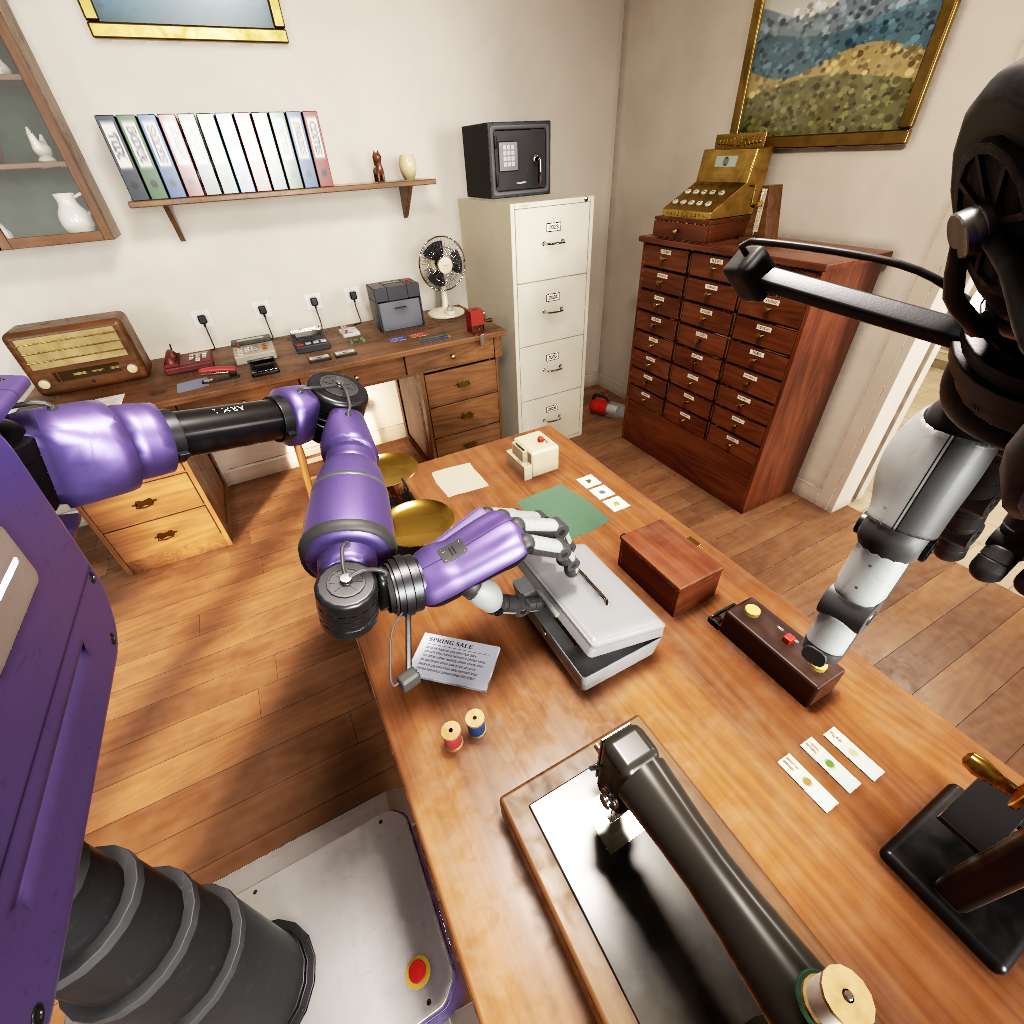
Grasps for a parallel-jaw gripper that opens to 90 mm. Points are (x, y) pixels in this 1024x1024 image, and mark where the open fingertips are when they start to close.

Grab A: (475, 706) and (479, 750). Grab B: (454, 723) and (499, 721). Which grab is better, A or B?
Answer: A

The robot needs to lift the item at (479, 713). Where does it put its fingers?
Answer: [[462, 720], [491, 735]]

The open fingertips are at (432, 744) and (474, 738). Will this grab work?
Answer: No

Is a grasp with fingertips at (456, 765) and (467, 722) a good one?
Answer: No

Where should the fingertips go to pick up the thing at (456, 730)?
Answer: [[436, 744], [469, 745]]

